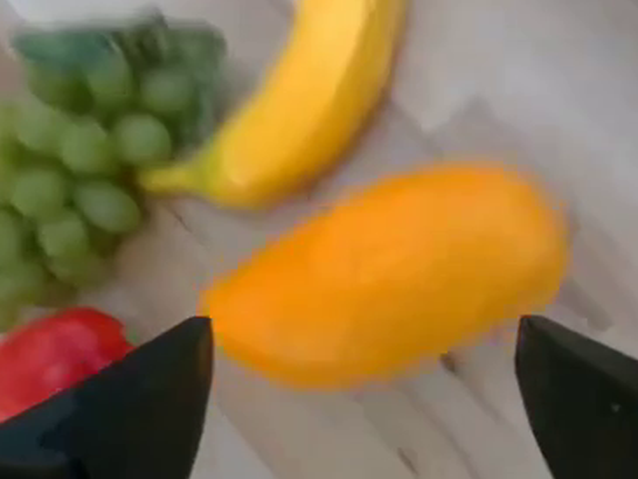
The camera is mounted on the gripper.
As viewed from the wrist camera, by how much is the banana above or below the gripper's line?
Up by 2.1cm
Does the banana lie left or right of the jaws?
Left
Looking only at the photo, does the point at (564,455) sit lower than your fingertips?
Yes
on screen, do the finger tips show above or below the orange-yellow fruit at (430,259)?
Below
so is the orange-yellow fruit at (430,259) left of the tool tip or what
No
